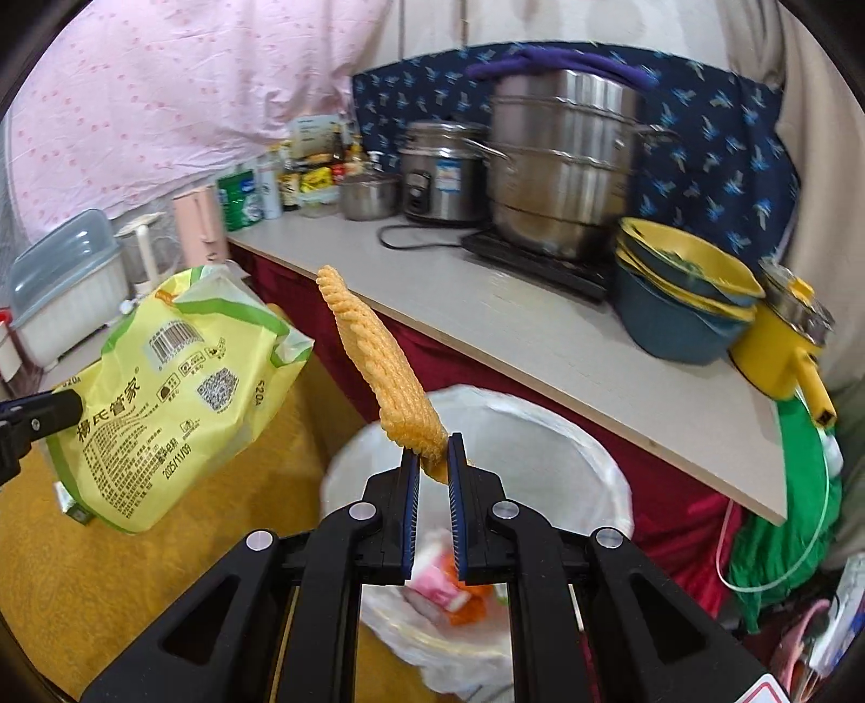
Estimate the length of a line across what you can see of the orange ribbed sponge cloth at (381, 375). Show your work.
Actual size ≈ 1.7 cm
Edge pixels: (367, 384), (408, 361)
Size in pixels = √((408 − 367)² + (384 − 361)²) = 47 px
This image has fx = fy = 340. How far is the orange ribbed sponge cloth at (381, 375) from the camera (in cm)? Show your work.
Depth = focal length × actual size / size in pixels = 340 × 1.7 / 47 = 12.3 cm
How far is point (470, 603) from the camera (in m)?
0.33
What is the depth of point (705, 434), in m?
0.28
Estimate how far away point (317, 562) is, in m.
0.06
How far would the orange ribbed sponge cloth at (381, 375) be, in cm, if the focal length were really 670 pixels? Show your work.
Depth = focal length × actual size / size in pixels = 670 × 1.7 / 47 = 24.2 cm
